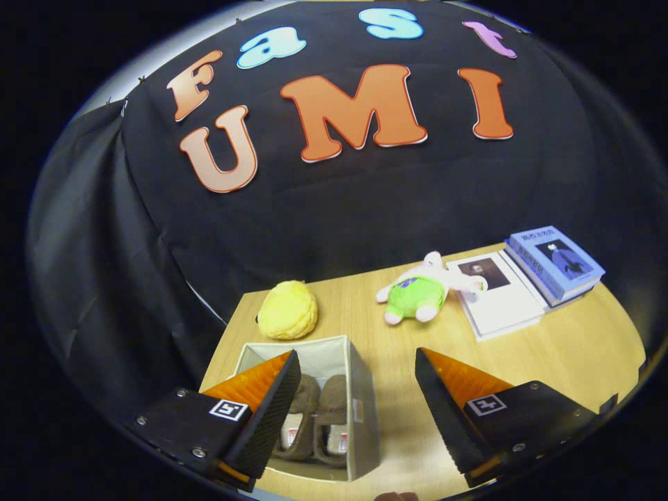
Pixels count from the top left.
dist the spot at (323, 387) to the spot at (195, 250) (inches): 32
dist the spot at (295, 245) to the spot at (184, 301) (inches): 25
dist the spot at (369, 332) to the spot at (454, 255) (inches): 15
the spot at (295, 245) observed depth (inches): 31
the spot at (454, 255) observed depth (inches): 25
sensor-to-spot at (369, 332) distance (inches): 19
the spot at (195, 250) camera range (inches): 34
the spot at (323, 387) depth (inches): 14
